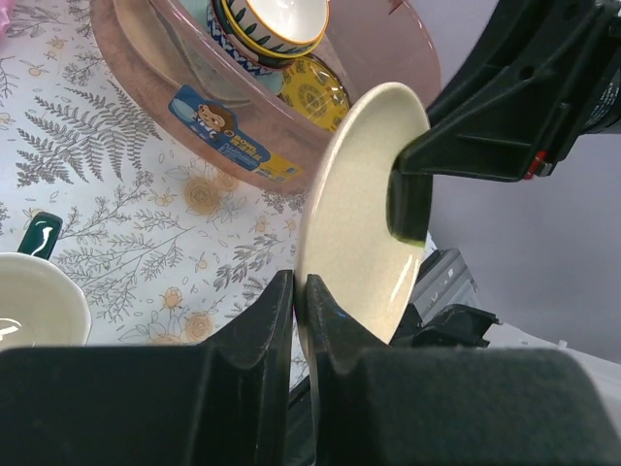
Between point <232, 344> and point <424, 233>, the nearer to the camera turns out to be point <232, 344>.
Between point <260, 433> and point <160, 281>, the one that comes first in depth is point <260, 433>.
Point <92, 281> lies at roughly 0.328 m from the camera.
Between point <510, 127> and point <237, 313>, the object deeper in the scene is point <237, 313>.
